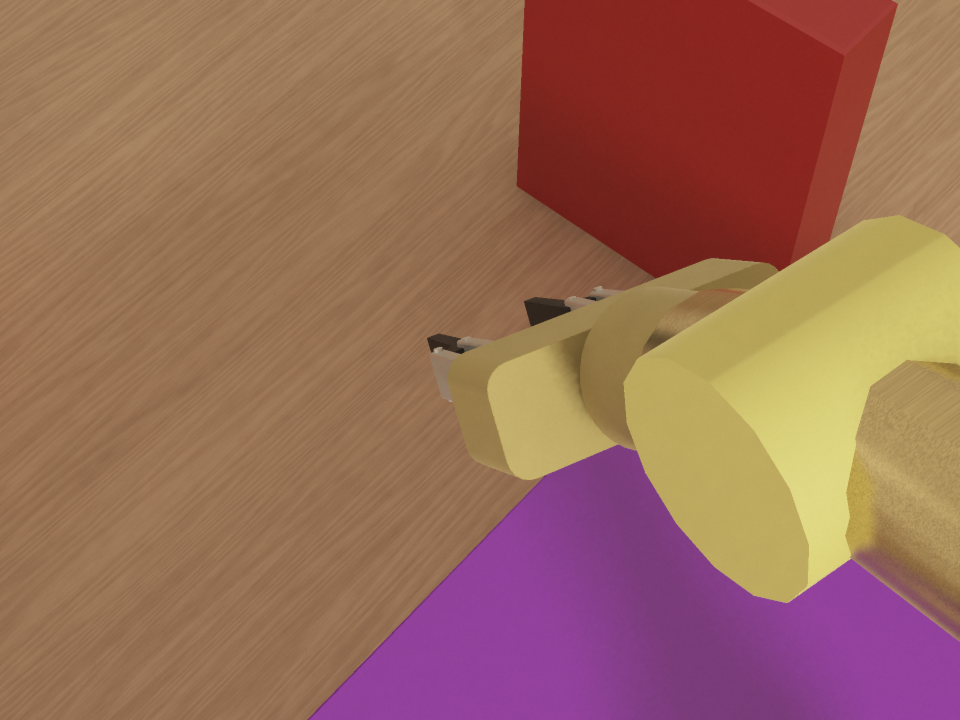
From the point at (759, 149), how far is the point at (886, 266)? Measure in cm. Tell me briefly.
The point at (759, 149) and the point at (886, 266) are 131 centimetres apart.

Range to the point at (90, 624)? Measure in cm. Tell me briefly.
The camera is separated from the point at (90, 624) by 189 centimetres.

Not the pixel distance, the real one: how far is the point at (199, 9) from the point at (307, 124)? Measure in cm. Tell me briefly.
Taking depth into account, the point at (199, 9) and the point at (307, 124) are 27 centimetres apart.

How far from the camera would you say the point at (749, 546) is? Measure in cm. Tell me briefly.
The depth of the point at (749, 546) is 59 centimetres.

